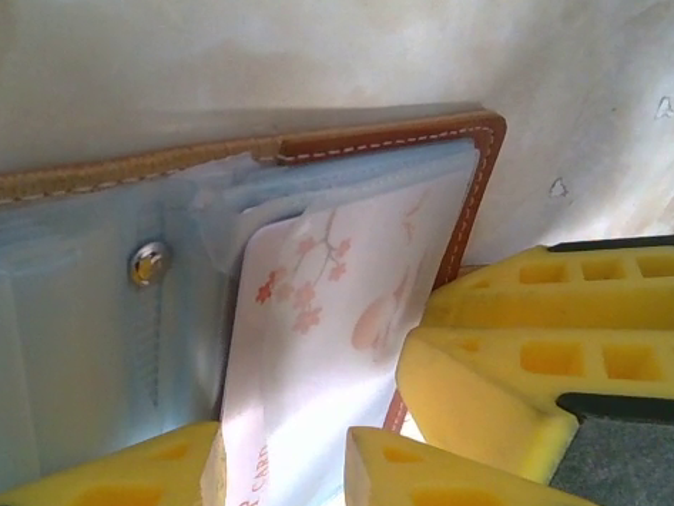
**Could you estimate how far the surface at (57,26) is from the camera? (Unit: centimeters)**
Around 5.5 cm.

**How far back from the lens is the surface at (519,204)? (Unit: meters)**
Around 0.150 m.

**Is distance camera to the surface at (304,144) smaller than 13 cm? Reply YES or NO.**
YES.

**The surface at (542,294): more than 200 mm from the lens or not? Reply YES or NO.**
NO.

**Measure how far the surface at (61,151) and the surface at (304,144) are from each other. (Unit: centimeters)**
Around 3.5 cm.

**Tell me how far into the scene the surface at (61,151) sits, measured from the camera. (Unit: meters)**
Around 0.062 m.

